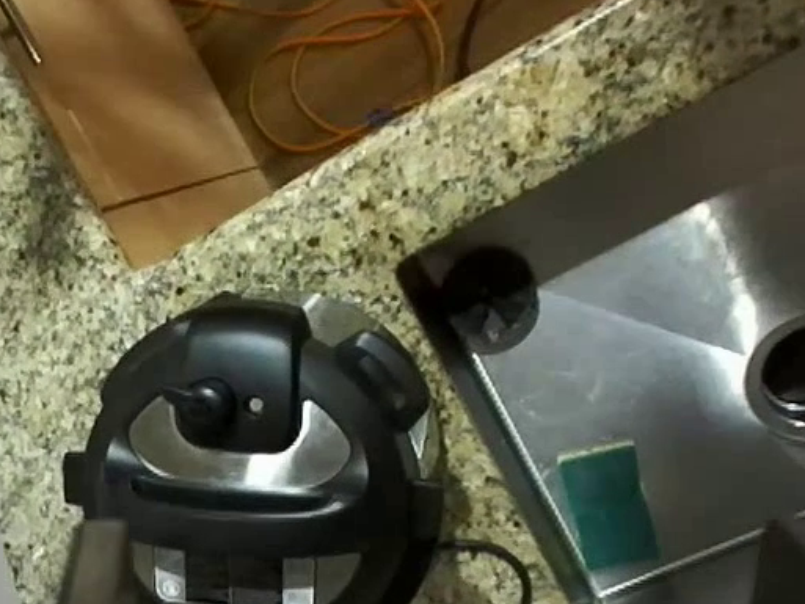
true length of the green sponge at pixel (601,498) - 11.7 cm.
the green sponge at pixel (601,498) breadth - 7.5 cm.
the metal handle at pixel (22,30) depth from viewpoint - 102.7 cm.
